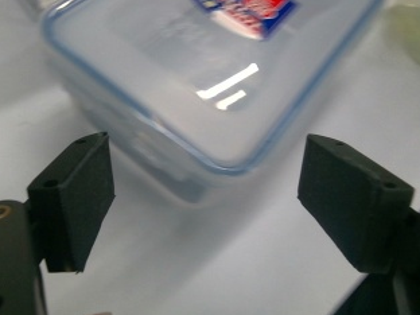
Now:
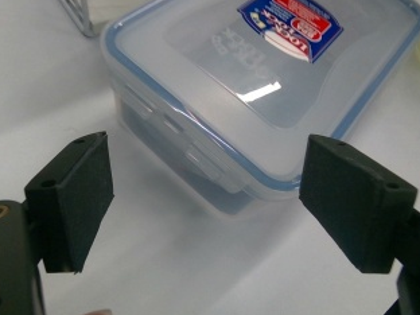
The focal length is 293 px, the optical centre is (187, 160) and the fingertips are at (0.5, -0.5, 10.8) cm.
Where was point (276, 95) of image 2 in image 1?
[225, 78]
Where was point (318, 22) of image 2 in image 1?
out of view
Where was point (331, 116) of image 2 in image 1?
[285, 92]
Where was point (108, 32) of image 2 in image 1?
[45, 22]
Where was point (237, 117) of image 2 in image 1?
[182, 104]
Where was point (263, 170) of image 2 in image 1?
[209, 156]
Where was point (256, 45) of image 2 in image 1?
[203, 25]
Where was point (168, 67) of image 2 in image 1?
[110, 55]
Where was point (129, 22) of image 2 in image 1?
[66, 8]
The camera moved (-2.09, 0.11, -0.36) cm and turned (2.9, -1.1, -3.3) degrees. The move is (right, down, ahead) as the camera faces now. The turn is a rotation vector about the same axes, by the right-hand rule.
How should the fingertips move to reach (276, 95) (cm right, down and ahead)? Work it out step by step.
Same point in image 1: (225, 78)
Lens distortion: small
Without the rotation = (225, 78) rotated by (-2.9, 1.1, 3.3) degrees = (234, 96)
Disparity in x = 234 - 276 = -42 px
Pixels from centre = 234 - 187 = 47 px
Depth = (focal length * move right - pixels from centre * move ahead) / disparity = (293 * (-2.09) - 47 * (-0.36)) / (-42) = (-612.37 - (-16.92)) / (-42) = -595.45 / (-42) = 14.2 cm
Right of the camera = (x - centre x) * depth / focal length = (276 - 187) * 14.2 / 293 = 4.3 cm
Down from the camera = (y - centre y) * depth / focal length = (95 - 160) * 14.2 / 293 = -3.2 cm
Offset = (right, down, depth) - fingertips = (4.3, -3.2, 14.2) - (0.5, -0.5, 10.8) = (3.8, -2.7, 3.4) cm
Between the fingers? no
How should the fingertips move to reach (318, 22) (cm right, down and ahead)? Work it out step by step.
Same point in image 1: out of view, so can't triangulate
Estimated depth: about 16.9 cm
Right of the camera = (x - centre x) * depth / focal length = (318 - 187) * 16.9 / 293 = 7.6 cm
Down from the camera = (y - centre y) * depth / focal length = (22 - 160) * 16.9 / 293 = -8.0 cm
Offset = (right, down, depth) - fingertips = (7.6, -8.0, 16.9) - (0.5, -0.5, 10.8) = (7.1, -7.5, 6.1) cm
Between the fingers? no
